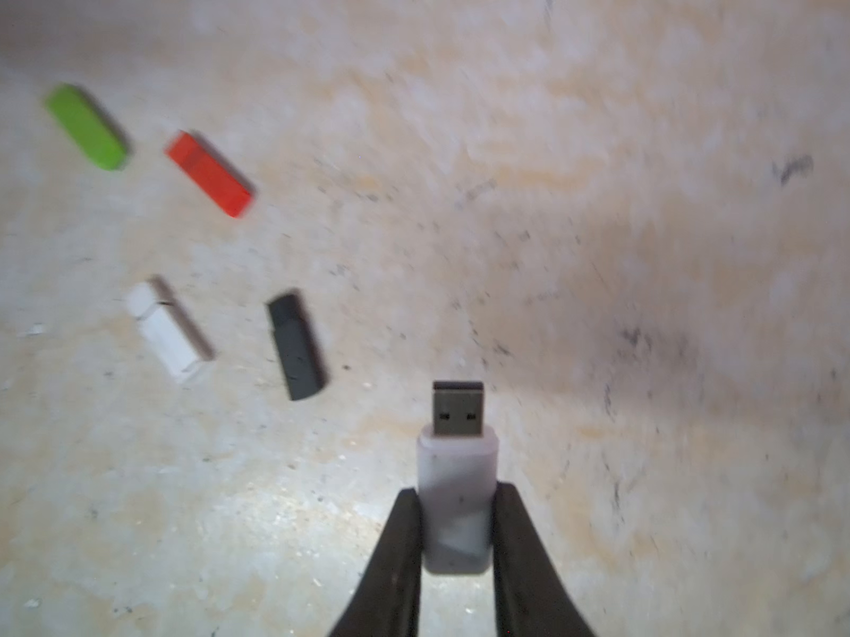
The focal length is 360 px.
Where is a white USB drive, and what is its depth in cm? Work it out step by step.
Location: (458, 445)
Edge pixels: (457, 381), (457, 574)
Size in the image = 574 - 381 = 193 px
True size ≈ 4.5 cm
Distance from the camera = focal length × true size / size in the image = 360 × 4.5 / 193 = 8.4 cm
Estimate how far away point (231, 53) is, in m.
0.217
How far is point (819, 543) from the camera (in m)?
0.178
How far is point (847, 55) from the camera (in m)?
0.197
